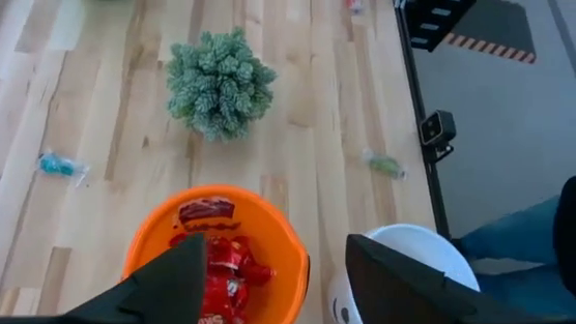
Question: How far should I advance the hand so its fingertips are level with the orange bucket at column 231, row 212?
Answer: Approx. 9.7 inches.

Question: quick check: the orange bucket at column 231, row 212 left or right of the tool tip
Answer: Left.

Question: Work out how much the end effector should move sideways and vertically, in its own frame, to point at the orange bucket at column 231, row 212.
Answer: 1.1 inches to the left and 3.8 inches down.

